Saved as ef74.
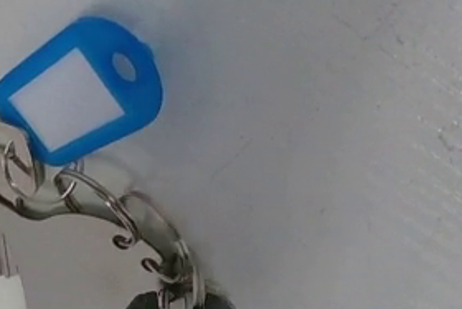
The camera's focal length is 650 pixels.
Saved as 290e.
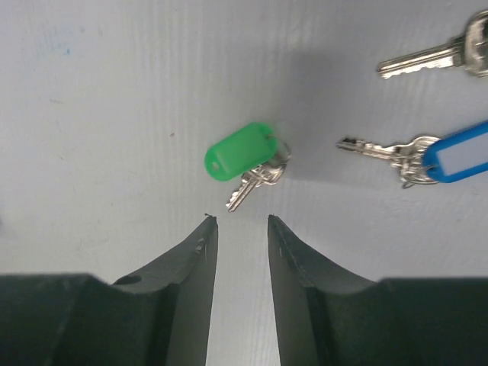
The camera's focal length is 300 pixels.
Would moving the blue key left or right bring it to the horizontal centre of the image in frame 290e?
Left.
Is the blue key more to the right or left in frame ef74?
Left.
